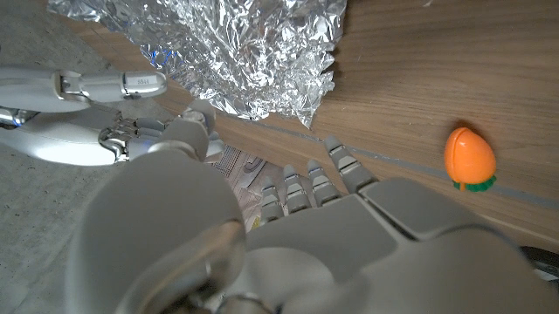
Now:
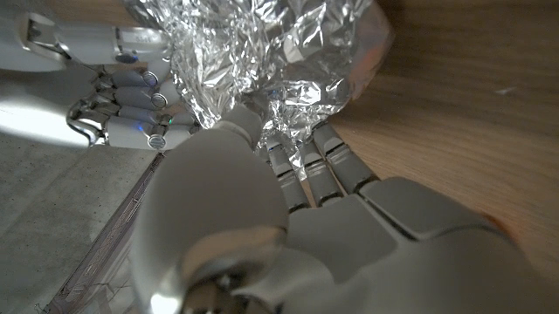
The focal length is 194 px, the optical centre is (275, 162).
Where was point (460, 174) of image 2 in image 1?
[429, 87]
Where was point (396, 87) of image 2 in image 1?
[364, 25]
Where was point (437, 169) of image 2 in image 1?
[412, 89]
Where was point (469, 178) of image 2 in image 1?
[435, 87]
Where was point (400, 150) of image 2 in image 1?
[382, 81]
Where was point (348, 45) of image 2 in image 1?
out of view
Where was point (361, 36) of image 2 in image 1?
out of view
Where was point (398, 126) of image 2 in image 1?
[375, 58]
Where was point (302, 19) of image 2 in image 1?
out of view
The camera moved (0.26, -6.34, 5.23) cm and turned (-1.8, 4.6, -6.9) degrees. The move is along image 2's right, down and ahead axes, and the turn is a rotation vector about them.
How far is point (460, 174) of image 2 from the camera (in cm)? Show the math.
Same point in image 1: (429, 87)
Lens distortion: small, but non-square pixels can throw off triangulation
Depth ≈ 14.4 cm
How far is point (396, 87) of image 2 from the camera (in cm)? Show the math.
Same point in image 1: (364, 25)
Lens distortion: small, but non-square pixels can throw off triangulation
Depth ≈ 12.1 cm
